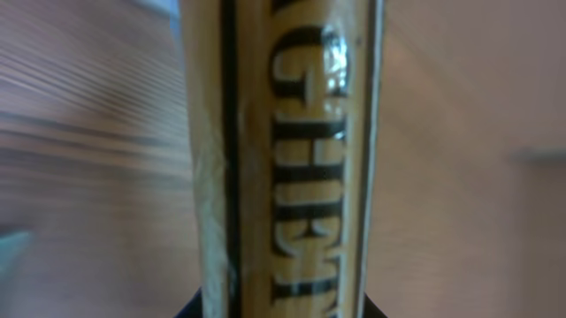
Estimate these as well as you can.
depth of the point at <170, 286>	23 centimeters
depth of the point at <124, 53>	22 centimeters
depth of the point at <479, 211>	49 centimeters
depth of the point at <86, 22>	21 centimeters
